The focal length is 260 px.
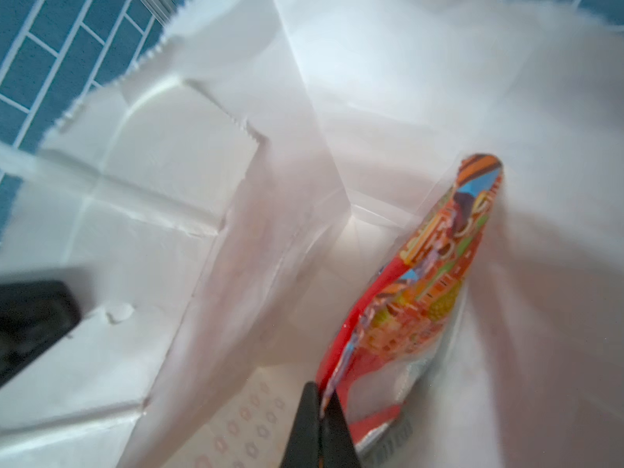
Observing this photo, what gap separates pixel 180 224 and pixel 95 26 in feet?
1.899

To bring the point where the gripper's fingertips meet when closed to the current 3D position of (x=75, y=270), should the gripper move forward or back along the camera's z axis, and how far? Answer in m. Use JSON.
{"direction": "back", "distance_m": 0.017}

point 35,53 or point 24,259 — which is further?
point 35,53

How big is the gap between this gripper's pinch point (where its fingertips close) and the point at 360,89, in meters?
0.105

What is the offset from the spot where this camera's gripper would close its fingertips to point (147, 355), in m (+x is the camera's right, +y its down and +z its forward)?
(-0.068, -0.008, 0.015)

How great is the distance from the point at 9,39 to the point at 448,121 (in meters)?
0.592

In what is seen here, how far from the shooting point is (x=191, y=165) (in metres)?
0.090

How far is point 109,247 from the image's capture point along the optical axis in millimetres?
81

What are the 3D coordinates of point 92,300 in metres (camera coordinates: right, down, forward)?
(-0.067, 0.019, 0.080)

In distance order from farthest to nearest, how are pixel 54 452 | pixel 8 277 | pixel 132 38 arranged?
pixel 132 38 > pixel 54 452 > pixel 8 277

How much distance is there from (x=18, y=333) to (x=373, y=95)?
0.121 meters

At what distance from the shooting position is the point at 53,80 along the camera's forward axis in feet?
1.411

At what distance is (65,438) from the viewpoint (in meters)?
0.091

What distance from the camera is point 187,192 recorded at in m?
0.093

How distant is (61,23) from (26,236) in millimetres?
567

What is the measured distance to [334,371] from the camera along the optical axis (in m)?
0.083

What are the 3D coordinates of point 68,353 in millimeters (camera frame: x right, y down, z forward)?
(-75, 35, 81)

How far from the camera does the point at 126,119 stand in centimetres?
7.6

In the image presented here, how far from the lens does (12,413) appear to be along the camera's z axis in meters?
0.076

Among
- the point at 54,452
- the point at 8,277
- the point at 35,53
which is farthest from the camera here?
the point at 35,53

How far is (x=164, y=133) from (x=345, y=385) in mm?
95

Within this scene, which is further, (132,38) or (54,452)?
(132,38)

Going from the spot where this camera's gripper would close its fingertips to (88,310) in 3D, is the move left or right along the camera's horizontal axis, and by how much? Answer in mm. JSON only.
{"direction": "left", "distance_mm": 68}

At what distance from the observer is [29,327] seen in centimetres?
6.4

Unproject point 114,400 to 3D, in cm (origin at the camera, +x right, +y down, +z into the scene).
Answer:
(-7.8, 6.2, 10.2)

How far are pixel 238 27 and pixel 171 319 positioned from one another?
103mm

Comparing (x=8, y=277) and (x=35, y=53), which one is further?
(x=35, y=53)
